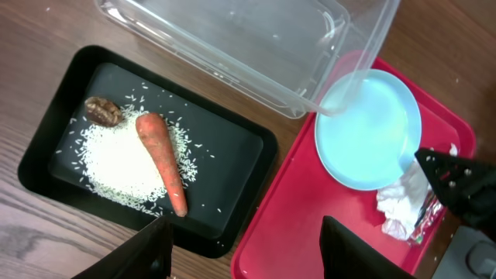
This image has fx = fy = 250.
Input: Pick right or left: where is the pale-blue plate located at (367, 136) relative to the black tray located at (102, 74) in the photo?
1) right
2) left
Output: 1
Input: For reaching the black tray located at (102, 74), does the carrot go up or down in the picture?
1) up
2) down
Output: 1
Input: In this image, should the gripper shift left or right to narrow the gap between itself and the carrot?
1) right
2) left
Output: 2
